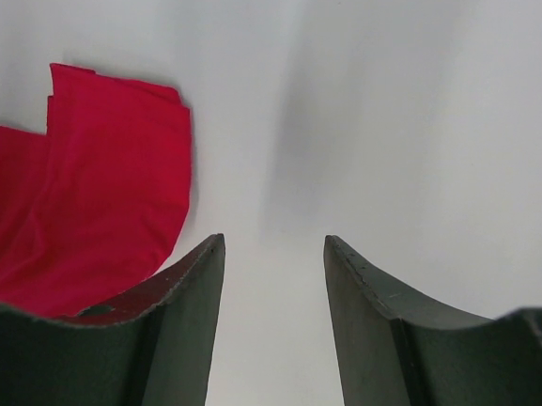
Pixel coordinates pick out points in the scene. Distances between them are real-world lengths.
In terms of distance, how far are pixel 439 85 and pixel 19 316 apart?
236mm

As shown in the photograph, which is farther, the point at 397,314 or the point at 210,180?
the point at 210,180

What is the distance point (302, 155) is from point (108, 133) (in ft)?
0.430

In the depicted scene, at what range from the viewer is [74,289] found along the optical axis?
0.841 ft

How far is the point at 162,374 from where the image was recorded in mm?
71

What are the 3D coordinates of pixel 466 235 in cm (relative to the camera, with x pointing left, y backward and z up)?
(-12.4, -23.1, -2.1)

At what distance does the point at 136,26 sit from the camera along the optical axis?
242 mm

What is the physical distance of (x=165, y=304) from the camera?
80 millimetres

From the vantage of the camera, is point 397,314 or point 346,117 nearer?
point 397,314

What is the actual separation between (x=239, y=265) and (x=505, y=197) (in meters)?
0.178

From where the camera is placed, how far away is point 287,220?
24.8 centimetres

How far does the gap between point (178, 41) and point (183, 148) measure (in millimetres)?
71

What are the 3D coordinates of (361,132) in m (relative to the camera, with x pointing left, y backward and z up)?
(-0.057, -0.230, 0.045)

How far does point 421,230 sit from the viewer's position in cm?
23.5

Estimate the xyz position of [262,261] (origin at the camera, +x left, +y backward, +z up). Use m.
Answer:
(0.006, -0.256, -0.041)

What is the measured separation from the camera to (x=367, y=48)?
8.69 inches

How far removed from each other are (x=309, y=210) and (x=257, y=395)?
0.147m

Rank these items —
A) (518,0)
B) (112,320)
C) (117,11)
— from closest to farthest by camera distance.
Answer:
(112,320), (518,0), (117,11)

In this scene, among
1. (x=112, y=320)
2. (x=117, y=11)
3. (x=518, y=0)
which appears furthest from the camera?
(x=117, y=11)

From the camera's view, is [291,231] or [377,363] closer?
[377,363]

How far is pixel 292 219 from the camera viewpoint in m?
0.247

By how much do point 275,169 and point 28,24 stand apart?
0.200 meters

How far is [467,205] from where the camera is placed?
0.746ft
